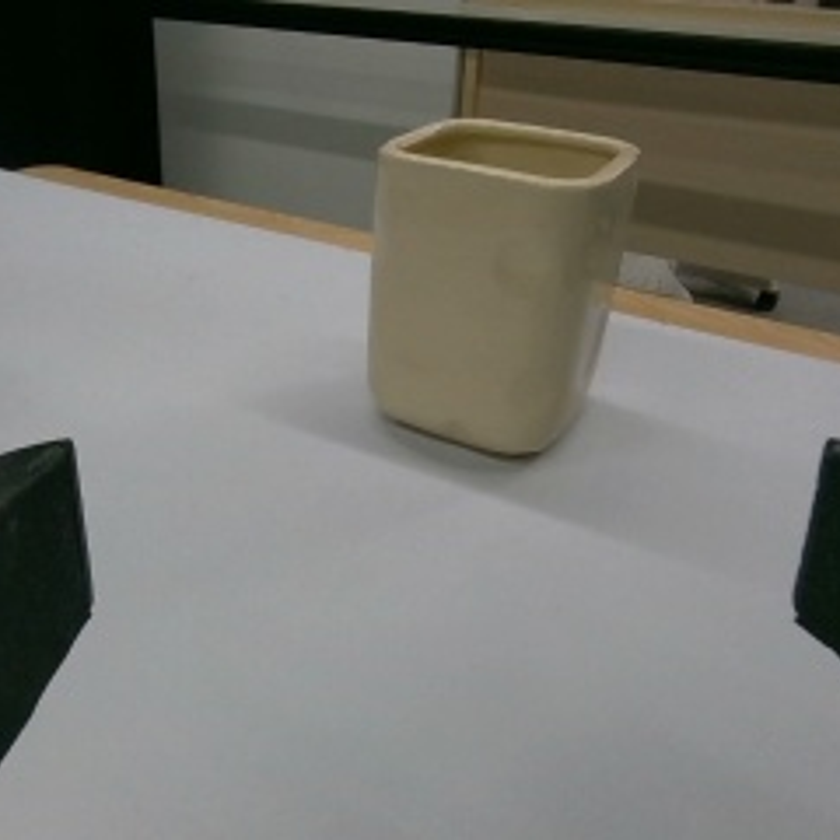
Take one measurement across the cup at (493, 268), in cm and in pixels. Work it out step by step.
True span ≈ 13.0 cm
Endpoints: (470, 446), (513, 123)
Apparent span = √((513 − 470)² + (446 − 123)²) = 326 px
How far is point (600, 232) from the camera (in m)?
0.25
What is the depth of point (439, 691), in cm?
20.0
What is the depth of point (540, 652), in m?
0.21
